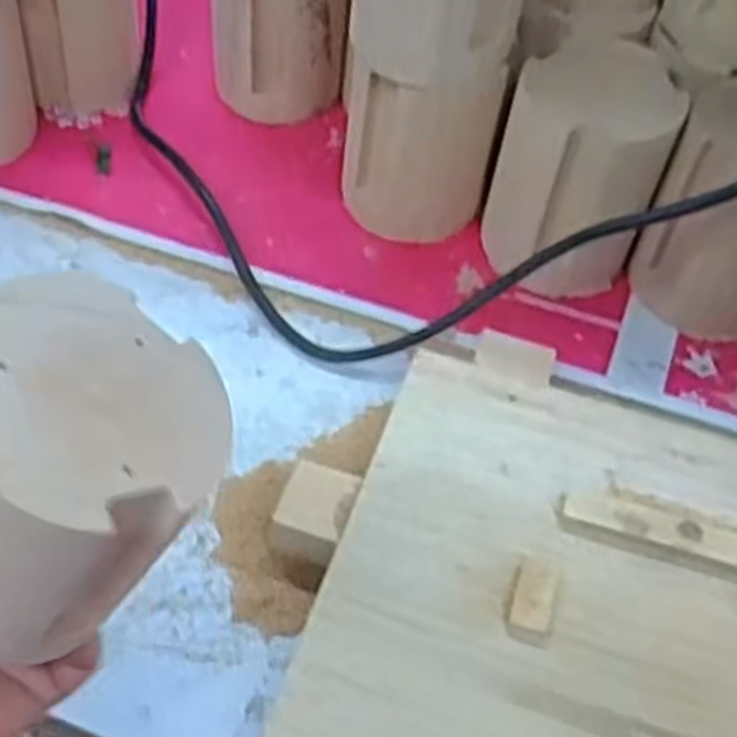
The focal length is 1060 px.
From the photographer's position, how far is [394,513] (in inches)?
17.79

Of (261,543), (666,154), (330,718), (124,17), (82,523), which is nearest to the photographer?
(82,523)

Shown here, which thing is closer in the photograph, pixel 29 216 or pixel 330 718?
pixel 330 718

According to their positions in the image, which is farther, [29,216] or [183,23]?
[183,23]

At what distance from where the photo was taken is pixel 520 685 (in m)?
0.41

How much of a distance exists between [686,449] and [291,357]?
193 mm

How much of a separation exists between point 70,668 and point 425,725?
0.450ft

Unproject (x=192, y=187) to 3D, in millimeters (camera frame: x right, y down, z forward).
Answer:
(-98, -98, 593)

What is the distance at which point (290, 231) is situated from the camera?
1.969 ft

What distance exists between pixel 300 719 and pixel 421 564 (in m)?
0.08

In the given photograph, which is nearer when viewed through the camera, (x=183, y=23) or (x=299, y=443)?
(x=299, y=443)

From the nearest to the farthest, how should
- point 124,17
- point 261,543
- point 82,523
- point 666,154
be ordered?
point 82,523
point 261,543
point 666,154
point 124,17

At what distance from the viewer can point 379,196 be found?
1.932 ft

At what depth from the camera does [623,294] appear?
591 mm

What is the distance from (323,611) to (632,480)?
0.494 feet

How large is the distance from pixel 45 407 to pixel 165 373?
0.117 feet

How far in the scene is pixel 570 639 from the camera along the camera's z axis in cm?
41.9

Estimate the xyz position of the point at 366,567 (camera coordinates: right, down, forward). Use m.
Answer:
(-0.001, 0.082, 0.433)

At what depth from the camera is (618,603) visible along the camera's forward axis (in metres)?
0.43

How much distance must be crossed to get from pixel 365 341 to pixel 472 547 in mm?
145

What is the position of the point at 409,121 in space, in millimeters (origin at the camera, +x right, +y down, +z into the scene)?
(18, -120, 546)

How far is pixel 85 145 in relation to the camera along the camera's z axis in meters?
0.63

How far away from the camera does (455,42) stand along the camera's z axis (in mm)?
511
